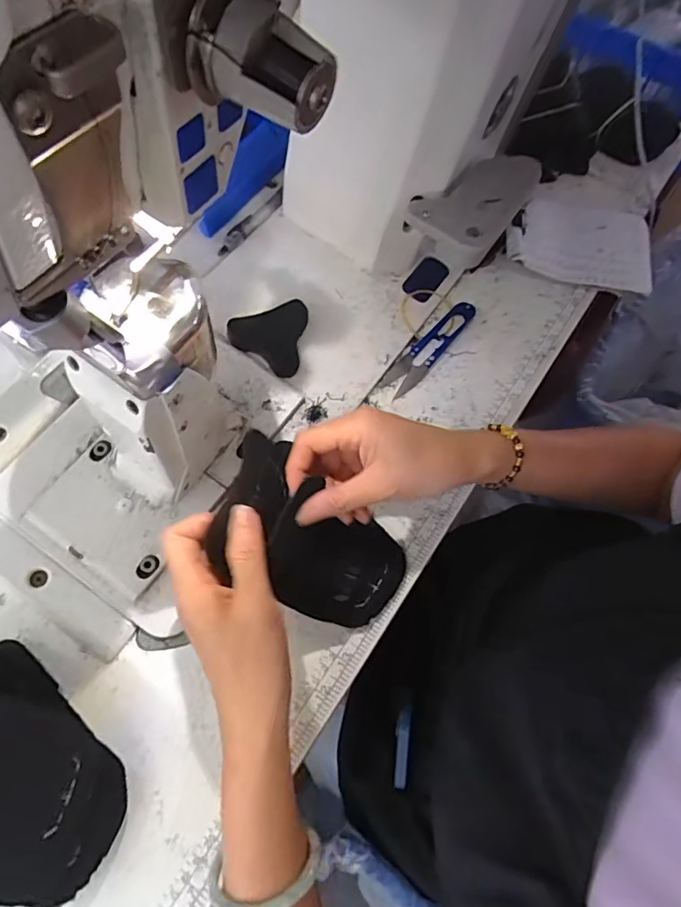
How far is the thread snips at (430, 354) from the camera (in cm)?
46.8
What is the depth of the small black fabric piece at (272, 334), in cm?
44.5
